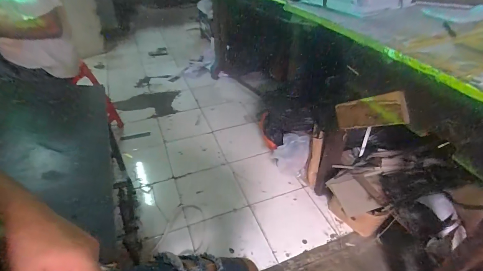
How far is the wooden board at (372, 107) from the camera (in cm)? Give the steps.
Edge pixels: (337, 120), (407, 106)
Real size ≈ 22.3 cm
Size in the image = √((407 − 337)² + (120 − 106)²) = 71 px
Focal length ≈ 270 px
Distance from the camera = focal length × real size / size in the image = 270 × 22.3 / 71 = 84.8 cm
